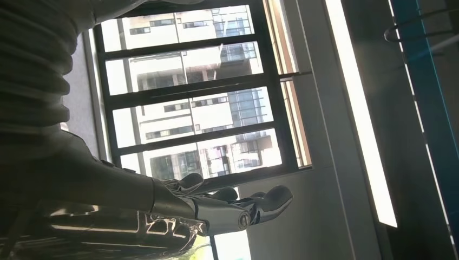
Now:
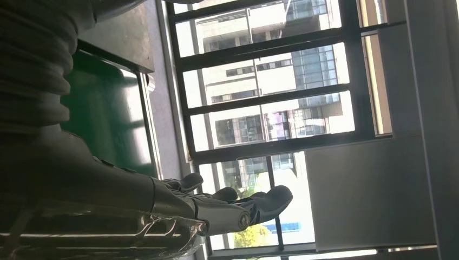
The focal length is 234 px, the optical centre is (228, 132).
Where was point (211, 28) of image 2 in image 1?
[146, 66]
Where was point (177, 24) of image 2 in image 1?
[107, 62]
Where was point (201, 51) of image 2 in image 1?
[134, 88]
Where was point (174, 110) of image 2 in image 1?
[101, 151]
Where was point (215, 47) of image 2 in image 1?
[151, 84]
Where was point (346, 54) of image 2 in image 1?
[269, 96]
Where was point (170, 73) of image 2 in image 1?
[98, 111]
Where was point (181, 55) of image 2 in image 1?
[111, 93]
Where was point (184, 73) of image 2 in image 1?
[115, 111]
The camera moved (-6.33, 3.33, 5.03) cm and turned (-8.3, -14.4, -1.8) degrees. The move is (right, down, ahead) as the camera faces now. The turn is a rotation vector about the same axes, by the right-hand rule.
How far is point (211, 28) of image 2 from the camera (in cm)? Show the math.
Match in image 1: (146, 66)
Lens distortion: small
Corrected for the turn = (146, 66) rotated by (8.3, 14.4, 1.8) degrees = (208, 30)
Disparity in x = 208 - 211 = -3 px, too small to triangulate
Estimated depth ≈ 301.1 cm
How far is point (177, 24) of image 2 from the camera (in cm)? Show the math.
Match in image 1: (107, 62)
Lens distortion: small
Corrected for the turn = (107, 62) rotated by (8.3, 14.4, 1.8) degrees = (173, 29)
Disparity in y = 29 - 24 = 5 px, too small to triangulate
Estimated depth ≈ 302.2 cm
